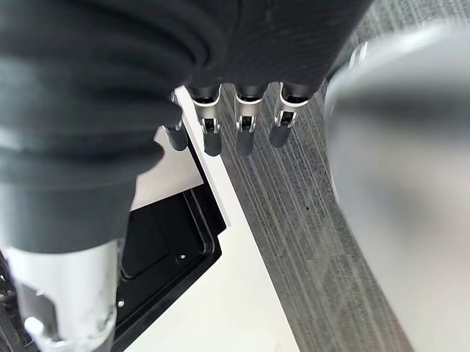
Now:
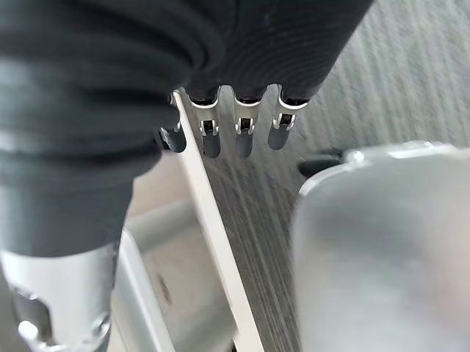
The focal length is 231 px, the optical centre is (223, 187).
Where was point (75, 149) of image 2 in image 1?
on the gripper
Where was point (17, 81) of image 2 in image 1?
on the gripper
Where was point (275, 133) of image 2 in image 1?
on the gripper
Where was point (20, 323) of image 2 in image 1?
on the gripper
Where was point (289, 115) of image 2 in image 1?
on the gripper
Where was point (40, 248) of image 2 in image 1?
on the gripper
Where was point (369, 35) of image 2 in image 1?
out of view
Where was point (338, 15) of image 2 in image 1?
on the gripper
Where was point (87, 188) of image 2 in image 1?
on the gripper
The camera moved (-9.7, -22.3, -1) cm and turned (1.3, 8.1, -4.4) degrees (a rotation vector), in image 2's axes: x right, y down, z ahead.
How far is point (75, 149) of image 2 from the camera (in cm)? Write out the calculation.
In image 1: it moves with the camera, so can't triangulate
Estimated depth ≈ 5.1 cm
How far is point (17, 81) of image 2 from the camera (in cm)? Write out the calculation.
In image 1: it moves with the camera, so can't triangulate
Estimated depth ≈ 4.3 cm
